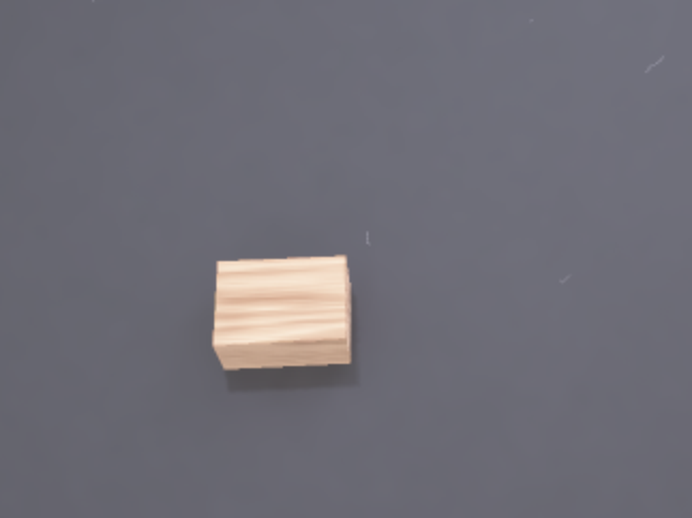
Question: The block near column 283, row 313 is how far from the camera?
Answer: 0.455 meters

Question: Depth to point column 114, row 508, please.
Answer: 0.448 meters

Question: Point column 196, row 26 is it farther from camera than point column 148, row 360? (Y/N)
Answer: Y

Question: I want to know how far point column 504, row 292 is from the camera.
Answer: 0.483 meters

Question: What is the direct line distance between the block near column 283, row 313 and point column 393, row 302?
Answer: 0.059 meters

